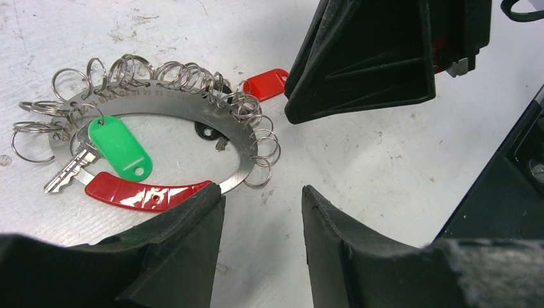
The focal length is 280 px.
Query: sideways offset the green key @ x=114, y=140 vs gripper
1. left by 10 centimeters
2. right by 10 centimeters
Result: 1
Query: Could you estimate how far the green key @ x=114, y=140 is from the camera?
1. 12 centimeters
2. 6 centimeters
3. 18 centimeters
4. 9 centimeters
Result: 3
